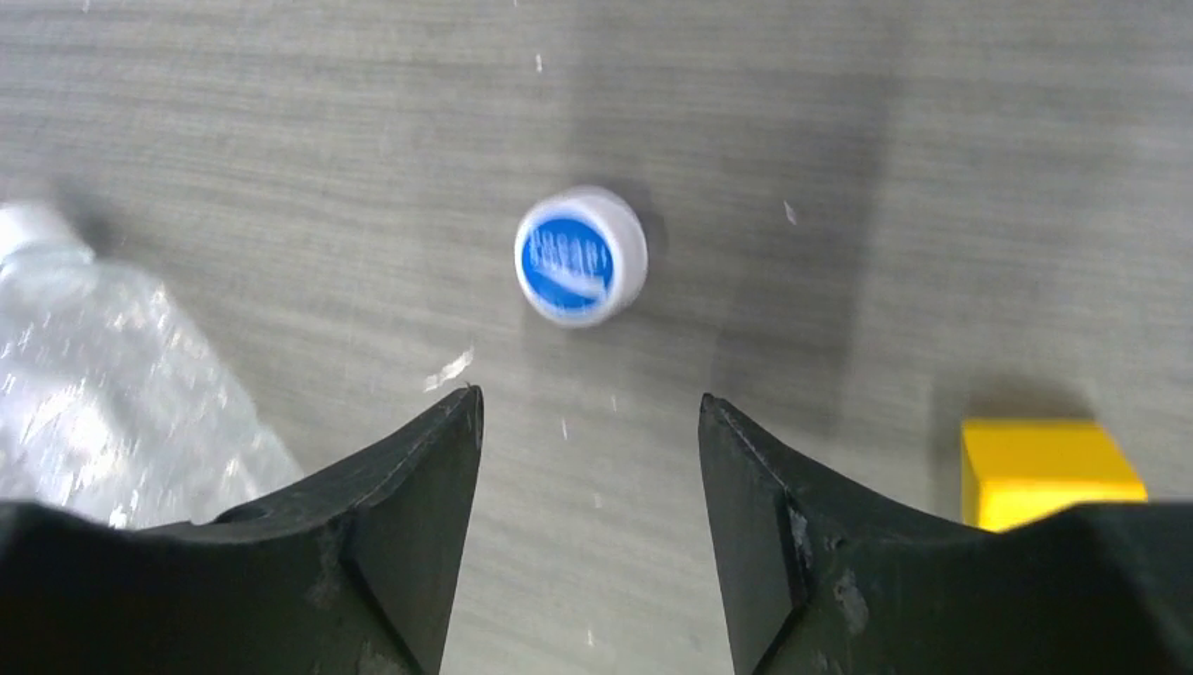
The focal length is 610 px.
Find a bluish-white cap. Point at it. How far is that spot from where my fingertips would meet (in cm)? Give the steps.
Where the fingertips would meet: pixel (587, 408), depth ≈ 14.9 cm
Bluish-white cap: pixel (581, 256), depth ≈ 14.1 cm
Forward = object depth − fingertip depth = 14.1 − 14.9 = -0.8 cm
Right of the fingertips ≈ -0.1 cm
Down from the fingertips ≈ -3.6 cm
Distance = √(forward² + right² + down²) = √((-0.8)² + (-0.1)² + (-3.6)²) = 3.7 cm
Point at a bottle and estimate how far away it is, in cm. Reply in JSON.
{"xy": [138, 446], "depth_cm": 19.5}
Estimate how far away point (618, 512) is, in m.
0.181
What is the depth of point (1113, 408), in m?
0.120
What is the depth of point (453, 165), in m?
0.163
